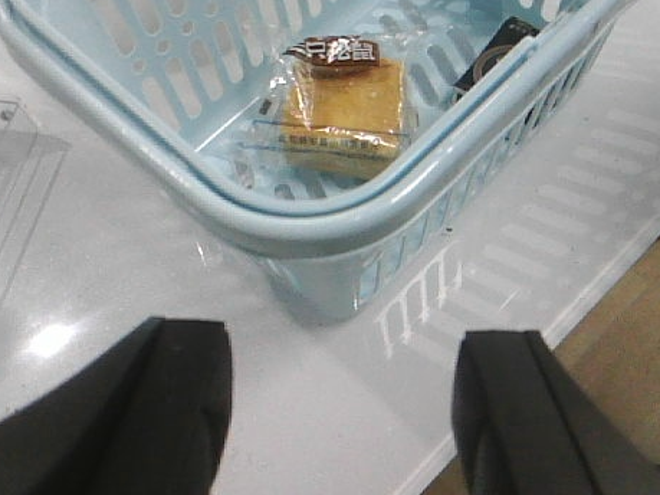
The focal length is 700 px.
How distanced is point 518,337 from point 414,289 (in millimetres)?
321

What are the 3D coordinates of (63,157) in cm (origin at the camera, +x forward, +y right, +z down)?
(49.4, -18.4, -6.3)

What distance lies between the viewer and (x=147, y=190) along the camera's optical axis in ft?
1.57

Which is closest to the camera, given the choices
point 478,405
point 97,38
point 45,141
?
point 478,405

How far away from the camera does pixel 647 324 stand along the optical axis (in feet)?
3.91

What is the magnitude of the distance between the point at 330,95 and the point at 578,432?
36.2 cm

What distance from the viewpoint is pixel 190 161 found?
259 millimetres

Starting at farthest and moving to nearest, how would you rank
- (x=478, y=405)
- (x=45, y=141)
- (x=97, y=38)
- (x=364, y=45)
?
(x=45, y=141)
(x=364, y=45)
(x=97, y=38)
(x=478, y=405)

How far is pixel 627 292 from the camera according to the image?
1.22 m

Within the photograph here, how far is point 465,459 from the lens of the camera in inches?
4.18

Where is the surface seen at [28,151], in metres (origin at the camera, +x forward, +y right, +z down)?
(0.499, -0.211, -0.067)

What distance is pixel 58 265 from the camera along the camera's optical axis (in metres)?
0.46

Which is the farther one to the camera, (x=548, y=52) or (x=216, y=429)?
(x=548, y=52)

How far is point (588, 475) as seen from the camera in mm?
80

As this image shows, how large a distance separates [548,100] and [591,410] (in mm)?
363

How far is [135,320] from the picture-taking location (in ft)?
1.44

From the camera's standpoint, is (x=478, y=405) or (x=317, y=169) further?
(x=317, y=169)

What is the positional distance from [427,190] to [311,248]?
47 mm

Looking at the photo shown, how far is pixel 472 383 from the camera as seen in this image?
0.337ft

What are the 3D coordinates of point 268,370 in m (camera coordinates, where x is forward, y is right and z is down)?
(0.416, -0.036, 0.071)

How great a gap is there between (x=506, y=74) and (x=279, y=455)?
9.48 inches

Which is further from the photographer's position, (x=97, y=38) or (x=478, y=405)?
(x=97, y=38)

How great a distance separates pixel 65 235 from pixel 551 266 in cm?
31.1
